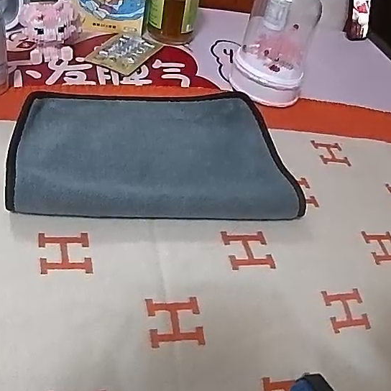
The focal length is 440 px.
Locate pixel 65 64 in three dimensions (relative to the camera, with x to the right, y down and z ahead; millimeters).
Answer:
(-174, -188, 584)

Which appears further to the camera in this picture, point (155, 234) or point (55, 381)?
point (155, 234)

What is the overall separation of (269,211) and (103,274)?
18.0 cm

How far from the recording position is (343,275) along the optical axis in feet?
1.433

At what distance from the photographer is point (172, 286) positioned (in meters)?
0.381

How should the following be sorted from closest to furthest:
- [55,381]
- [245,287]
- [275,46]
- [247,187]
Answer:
[55,381], [245,287], [247,187], [275,46]

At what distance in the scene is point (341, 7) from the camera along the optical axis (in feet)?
2.893

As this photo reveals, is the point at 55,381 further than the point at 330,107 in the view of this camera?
No

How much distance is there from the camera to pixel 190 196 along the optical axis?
16.75 inches

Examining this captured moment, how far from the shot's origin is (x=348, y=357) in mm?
373

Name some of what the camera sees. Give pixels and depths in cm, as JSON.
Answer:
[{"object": "grey towel", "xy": [147, 158], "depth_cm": 46.7}, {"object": "tablecloth", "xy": [172, 320], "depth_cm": 35.8}]

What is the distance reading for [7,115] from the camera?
0.486 m

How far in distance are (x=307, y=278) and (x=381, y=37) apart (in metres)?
3.165

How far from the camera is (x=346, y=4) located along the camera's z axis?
877 millimetres

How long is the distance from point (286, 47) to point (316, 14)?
0.064m

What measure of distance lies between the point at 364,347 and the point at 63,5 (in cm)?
54.7

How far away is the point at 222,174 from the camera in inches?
18.37

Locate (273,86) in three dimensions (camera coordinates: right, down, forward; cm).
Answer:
(11.0, -14.9, 58.6)
